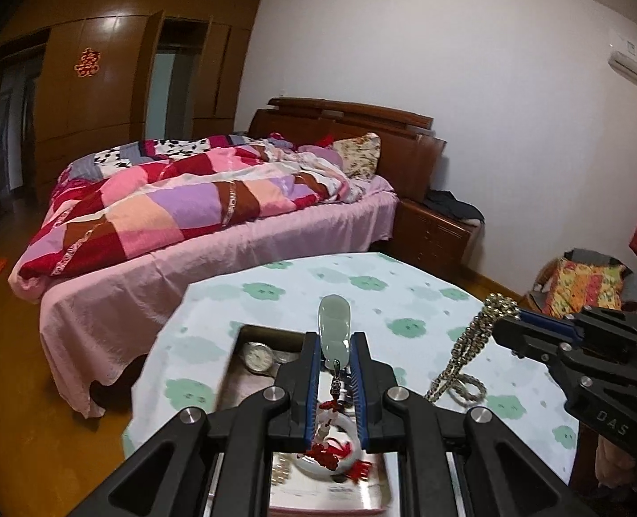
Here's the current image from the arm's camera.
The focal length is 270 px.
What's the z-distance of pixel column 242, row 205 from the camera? 100 cm.
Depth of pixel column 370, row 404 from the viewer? 7 cm.
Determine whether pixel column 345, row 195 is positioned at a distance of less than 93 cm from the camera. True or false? False.
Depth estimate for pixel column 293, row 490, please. 17 cm.
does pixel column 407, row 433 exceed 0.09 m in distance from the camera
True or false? False.
